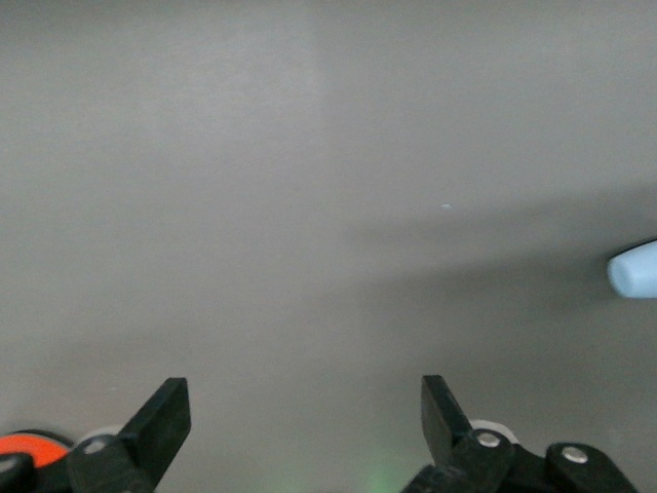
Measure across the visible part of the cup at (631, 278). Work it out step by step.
Physical span ≈ 6.0 cm
Edge pixels: (631, 248), (631, 298)
Apparent span = 298 - 248 = 50 px
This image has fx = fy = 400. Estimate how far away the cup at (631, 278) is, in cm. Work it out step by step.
Distance from the camera = focal length × physical span / apparent span = 400 × 6.0 / 50 = 48.0 cm
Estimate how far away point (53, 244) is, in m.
0.532
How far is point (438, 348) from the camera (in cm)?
56.1
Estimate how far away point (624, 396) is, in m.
0.574
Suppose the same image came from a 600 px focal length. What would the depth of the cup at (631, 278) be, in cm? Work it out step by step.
Distance from the camera = focal length × physical span / apparent span = 600 × 6.0 / 50 = 72.0 cm
